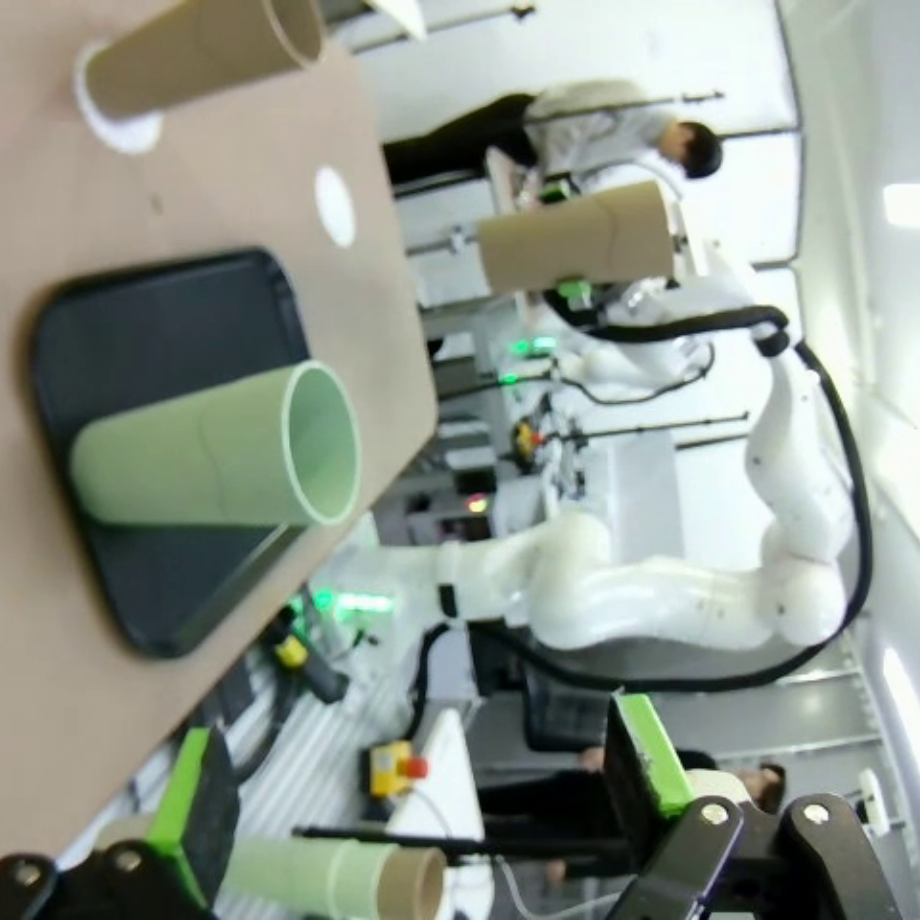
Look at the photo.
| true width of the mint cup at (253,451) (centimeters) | 7 |
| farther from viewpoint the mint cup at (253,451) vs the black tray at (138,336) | black tray |
